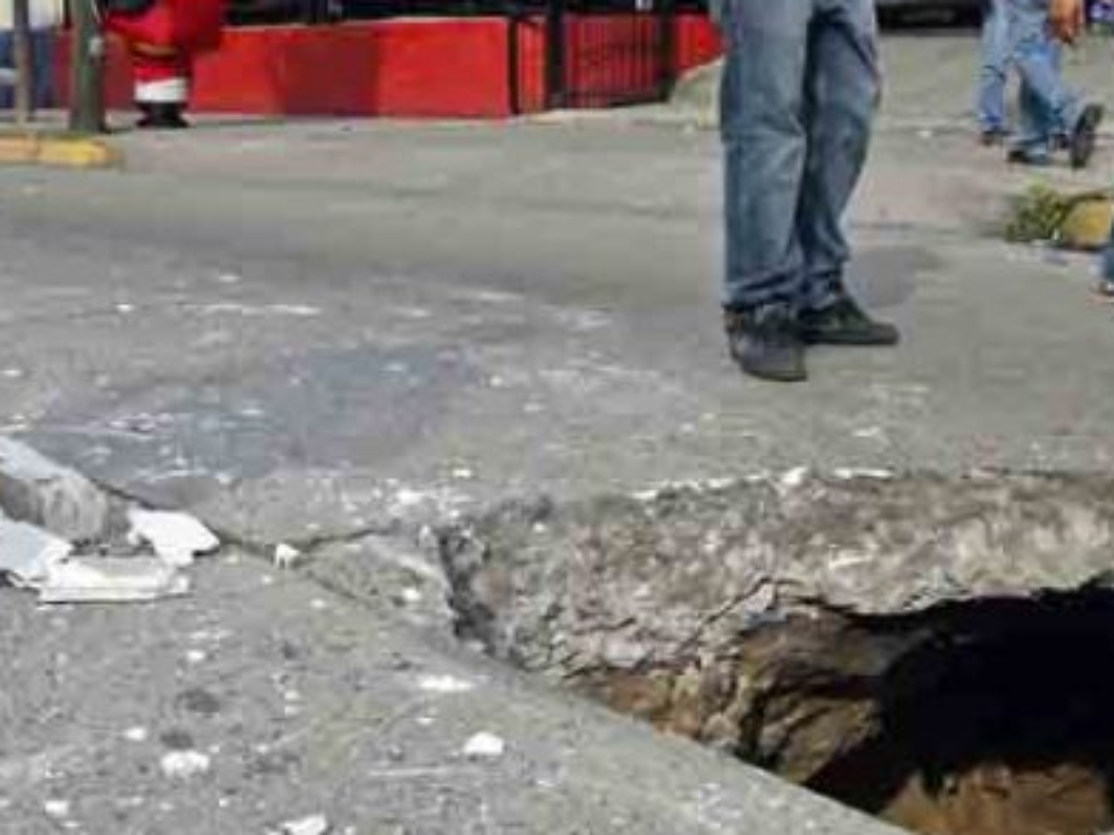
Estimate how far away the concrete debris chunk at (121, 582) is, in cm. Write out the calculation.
Opposite edges: (37, 582), (189, 582)
Physical span ≈ 18.8 cm
Span in the image = 189 - 37 = 152 px
Focal length ≈ 1570 px
Depth = focal length × physical span / span in the image = 1570 × 18.8 / 152 = 194.2 cm
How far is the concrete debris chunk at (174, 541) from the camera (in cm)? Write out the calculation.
Opposite edges: (128, 534), (220, 541)
Physical span ≈ 12.3 cm
Span in the image = √((220 - 128)² + (541 - 534)²) = 92 px
Depth = focal length × physical span / span in the image = 1570 × 12.3 / 92 = 209.9 cm
